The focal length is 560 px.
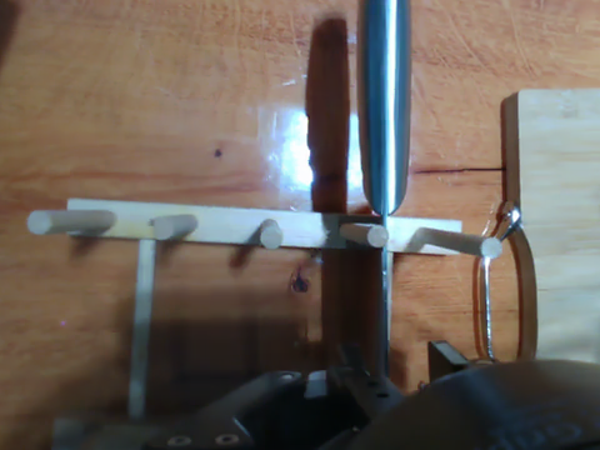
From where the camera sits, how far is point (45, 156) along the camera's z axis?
0.313m

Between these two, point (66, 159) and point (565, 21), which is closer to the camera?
point (66, 159)

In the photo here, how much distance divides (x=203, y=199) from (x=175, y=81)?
0.222 feet

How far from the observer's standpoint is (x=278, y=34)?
32.3cm

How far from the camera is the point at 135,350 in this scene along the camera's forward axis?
0.315m

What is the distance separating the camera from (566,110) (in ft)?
1.040

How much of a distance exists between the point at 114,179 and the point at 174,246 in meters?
0.050

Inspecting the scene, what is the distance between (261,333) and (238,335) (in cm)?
1.4

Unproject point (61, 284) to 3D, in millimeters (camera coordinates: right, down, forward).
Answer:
(-132, 33, 313)

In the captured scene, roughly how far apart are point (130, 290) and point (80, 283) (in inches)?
1.08

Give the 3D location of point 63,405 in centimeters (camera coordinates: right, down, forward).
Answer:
(-13.1, 10.0, 31.3)

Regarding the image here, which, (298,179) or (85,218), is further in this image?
(298,179)

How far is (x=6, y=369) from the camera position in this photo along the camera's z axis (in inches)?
12.23

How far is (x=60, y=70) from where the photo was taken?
1.030ft

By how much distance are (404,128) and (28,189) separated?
0.211m

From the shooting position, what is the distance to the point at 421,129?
1.080 ft

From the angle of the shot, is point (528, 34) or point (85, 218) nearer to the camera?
point (85, 218)

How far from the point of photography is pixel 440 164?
0.330 metres

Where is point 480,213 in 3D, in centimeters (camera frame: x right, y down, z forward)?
(10.6, -0.7, 33.1)

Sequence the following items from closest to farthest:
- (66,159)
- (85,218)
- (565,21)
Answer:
(85,218), (66,159), (565,21)

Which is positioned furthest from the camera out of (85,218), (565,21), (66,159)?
(565,21)

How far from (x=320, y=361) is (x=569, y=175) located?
0.174m

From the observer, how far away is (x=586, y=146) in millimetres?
318
